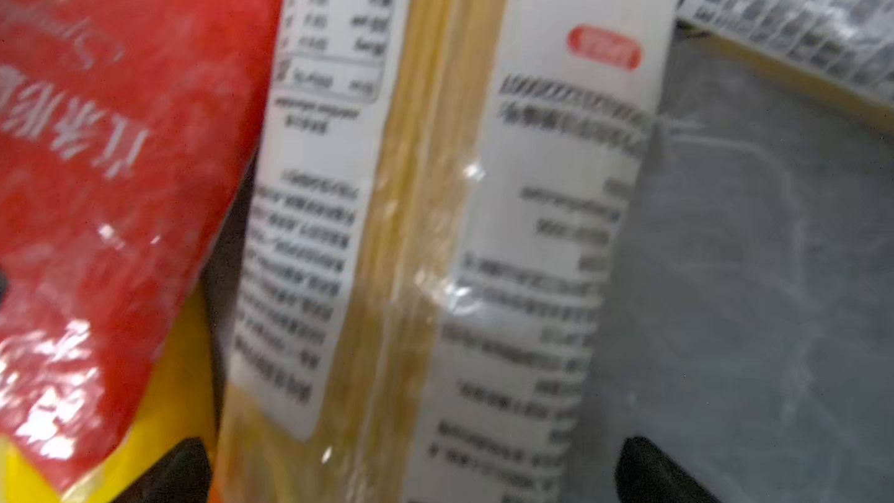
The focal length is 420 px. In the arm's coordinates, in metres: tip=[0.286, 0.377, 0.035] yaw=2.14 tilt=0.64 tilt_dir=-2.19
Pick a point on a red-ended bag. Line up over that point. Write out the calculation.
Red-ended bag: at (17, 273)
Going straight down, the gripper lands at: (404, 457)
Gap right in the image: about -0.066 m
Gap up in the image: about 0.039 m
Image right, in the arm's axes = (cos(yaw), sin(yaw)) = (cos(2.14), sin(2.14)) = (-0.539, 0.842)
Image up, in the arm's axes = (-sin(yaw), cos(yaw)) = (-0.842, -0.539)
Move = gap right * image right + gap up * image up = -0.066 * (-0.539, 0.842) + 0.039 * (-0.842, -0.539) = (0.003, -0.077) m
Target = tip + move = (0.286, 0.377) + (0.003, -0.077) = (0.289, 0.300) m
Distance to move = sqrt(0.003^2 + (-0.077)^2) = 0.077 m
Lined up before the move (within 0.02 m)? 0.077 >= 0.02, so no
